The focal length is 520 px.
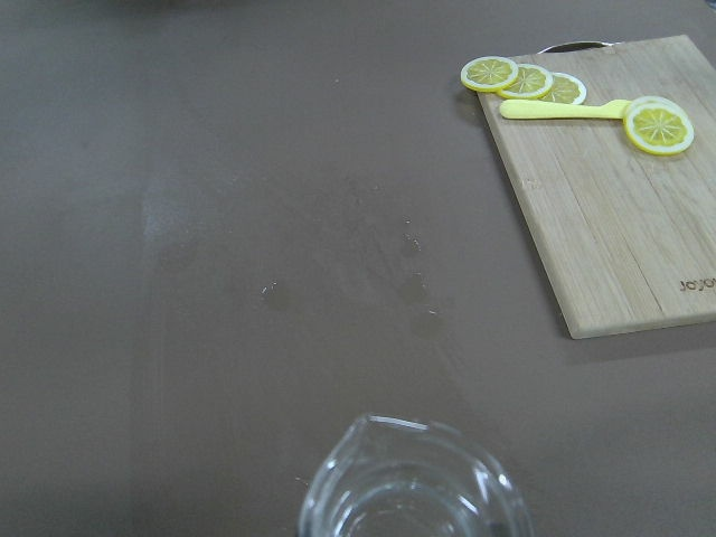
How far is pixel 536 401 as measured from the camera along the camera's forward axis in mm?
360

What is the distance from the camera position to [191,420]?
0.367 m

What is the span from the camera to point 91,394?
1.254 feet

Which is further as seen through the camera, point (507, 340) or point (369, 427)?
point (507, 340)

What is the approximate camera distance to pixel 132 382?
1.267 feet

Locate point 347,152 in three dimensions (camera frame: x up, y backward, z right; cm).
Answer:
(11.3, -51.2, -1.2)

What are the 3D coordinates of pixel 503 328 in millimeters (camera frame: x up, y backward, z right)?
(-47, -393, 110)

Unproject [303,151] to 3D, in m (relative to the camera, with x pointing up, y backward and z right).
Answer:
(0.115, -0.517, -0.056)

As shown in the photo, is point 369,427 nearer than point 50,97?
Yes

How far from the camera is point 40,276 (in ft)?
1.468

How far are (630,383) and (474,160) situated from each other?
0.240 meters

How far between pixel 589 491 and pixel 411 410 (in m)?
0.122

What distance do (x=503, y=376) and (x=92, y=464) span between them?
29.2 centimetres

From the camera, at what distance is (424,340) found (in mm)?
391

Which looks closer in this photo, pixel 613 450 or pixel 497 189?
pixel 613 450

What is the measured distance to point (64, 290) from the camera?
43.7 cm

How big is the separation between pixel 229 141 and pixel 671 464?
18.37 inches

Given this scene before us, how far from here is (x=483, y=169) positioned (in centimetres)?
48.8

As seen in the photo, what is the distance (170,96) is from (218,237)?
222 mm

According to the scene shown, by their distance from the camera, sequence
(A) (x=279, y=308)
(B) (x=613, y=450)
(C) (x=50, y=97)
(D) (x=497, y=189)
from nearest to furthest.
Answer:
(B) (x=613, y=450) → (A) (x=279, y=308) → (D) (x=497, y=189) → (C) (x=50, y=97)

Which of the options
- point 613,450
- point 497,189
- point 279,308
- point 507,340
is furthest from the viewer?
point 497,189

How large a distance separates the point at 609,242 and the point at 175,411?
1.168 ft

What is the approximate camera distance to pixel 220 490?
1.110 ft
